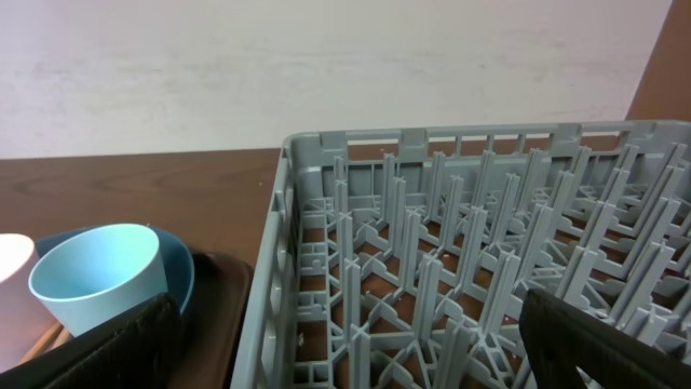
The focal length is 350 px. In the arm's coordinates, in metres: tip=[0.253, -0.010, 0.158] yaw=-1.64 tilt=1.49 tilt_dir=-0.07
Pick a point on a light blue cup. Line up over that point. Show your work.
Light blue cup: at (99, 273)
Spot straight below the gripper: below the picture
Gap right in the picture ≈ -0.193 m
Gap up in the picture ≈ 0.138 m
Picture right, in the arm's axes = (cos(yaw), sin(yaw)) = (cos(-1.64), sin(-1.64)) = (-0.069, -0.998)
Picture up, in the arm's axes = (-sin(yaw), cos(yaw)) = (0.998, -0.069)
Move = gap right · picture right + gap up · picture up = -0.193 · (-0.069, -0.998) + 0.138 · (0.998, -0.069) = (0.151, 0.183) m
New position = tip + move = (0.253, -0.010) + (0.151, 0.183) = (0.404, 0.173) m
Distance to move = √(0.151² + 0.183²) = 0.237 m
Lined up before moving (within 0.02 m)? 0.237 ≥ 0.02, so no
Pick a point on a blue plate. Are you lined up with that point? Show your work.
Blue plate: at (178, 264)
Spot straight below the gripper: below the picture
Gap right in the picture ≈ -0.147 m
Gap up in the picture ≈ 0.167 m
Picture right, in the arm's axes = (cos(yaw), sin(yaw)) = (cos(-1.64), sin(-1.64)) = (-0.069, -0.998)
Picture up, in the arm's axes = (-sin(yaw), cos(yaw)) = (0.998, -0.069)
Move = gap right · picture right + gap up · picture up = -0.147 · (-0.069, -0.998) + 0.167 · (0.998, -0.069) = (0.177, 0.135) m
New position = tip + move = (0.253, -0.010) + (0.177, 0.135) = (0.430, 0.125) m
Distance to move = √(0.177² + 0.135²) = 0.223 m
Lined up (within 0.02 m)? 0.223 ≥ 0.02, so no
